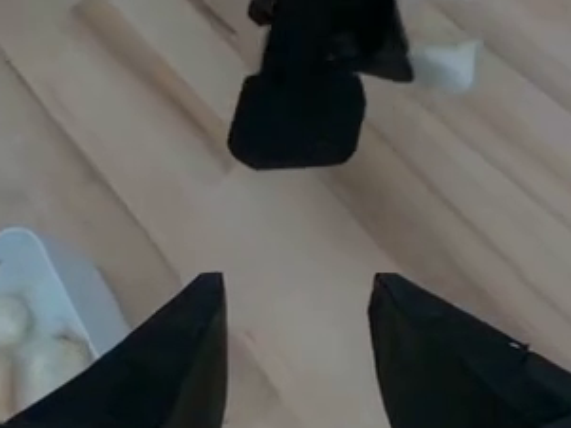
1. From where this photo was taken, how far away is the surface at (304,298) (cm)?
40.2 cm
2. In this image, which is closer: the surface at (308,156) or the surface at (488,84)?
the surface at (308,156)
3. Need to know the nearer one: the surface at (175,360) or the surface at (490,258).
the surface at (175,360)
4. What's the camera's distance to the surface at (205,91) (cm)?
44.6 cm
